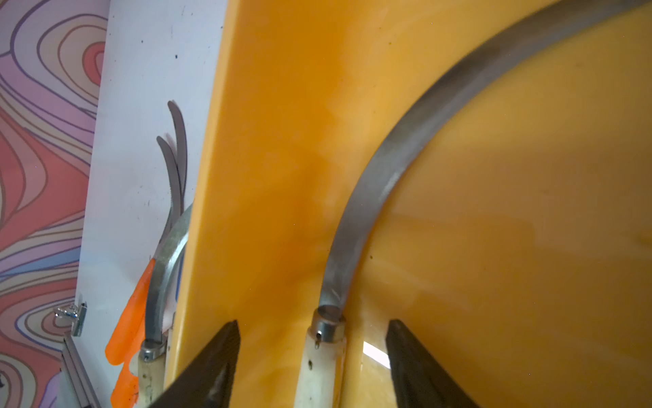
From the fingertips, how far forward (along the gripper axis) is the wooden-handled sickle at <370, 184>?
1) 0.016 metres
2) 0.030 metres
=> 2
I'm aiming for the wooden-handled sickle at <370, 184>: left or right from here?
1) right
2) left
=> 1
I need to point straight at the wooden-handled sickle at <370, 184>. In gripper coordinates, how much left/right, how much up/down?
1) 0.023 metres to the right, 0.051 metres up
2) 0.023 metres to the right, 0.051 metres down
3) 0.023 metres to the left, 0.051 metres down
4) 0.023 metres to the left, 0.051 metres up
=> 1
